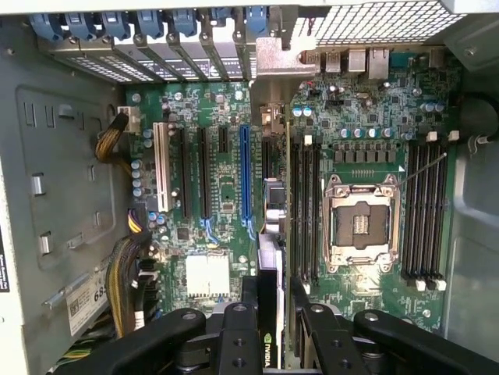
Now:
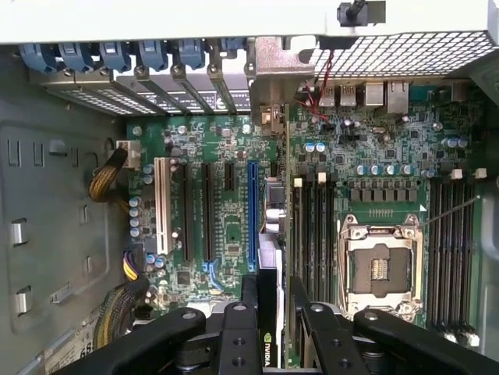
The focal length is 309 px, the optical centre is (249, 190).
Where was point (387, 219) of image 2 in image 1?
[368, 179]
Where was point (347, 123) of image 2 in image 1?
[332, 88]
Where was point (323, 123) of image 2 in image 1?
[310, 88]
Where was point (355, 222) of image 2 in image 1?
[338, 181]
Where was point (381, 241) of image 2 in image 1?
[362, 198]
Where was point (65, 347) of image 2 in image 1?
[81, 287]
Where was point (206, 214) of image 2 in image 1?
[202, 175]
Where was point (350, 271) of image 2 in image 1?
[334, 226]
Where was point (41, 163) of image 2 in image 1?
[53, 125]
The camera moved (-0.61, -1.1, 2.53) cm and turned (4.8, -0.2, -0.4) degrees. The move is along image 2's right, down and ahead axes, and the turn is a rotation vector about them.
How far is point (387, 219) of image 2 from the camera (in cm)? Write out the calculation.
Match in image 1: (368, 179)
Lens distortion: small
With the camera's turn undone = (368, 179) rotated by (-4.8, 0.2, 0.4) degrees = (369, 206)
Shift in x = 369 - 387 = -18 px
Pixels from centre = 369 - 249 = 120 px
Depth = (focal length × move right - pixels from centre × move ahead) / shift = (309 × (-0.61) - 120 × 2.53) / (-18) = (-188.49 - 303.6) / (-18) = -492.09 / (-18) = 27.3 cm
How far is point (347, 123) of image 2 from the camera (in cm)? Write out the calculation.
Match in image 1: (332, 88)
Lens distortion: small
With the camera's turn undone = (332, 88) rotated by (-4.8, 0.2, 0.4) degrees = (332, 116)
Shift in x = 332 - 347 = -15 px
Pixels from centre = 332 - 249 = 83 px
Depth = (focal length × move right - pixels from centre × move ahead) / shift = (309 × (-0.61) - 83 × 2.53) / (-15) = (-188.49 - 209.99) / (-15) = -398.48 / (-15) = 26.6 cm
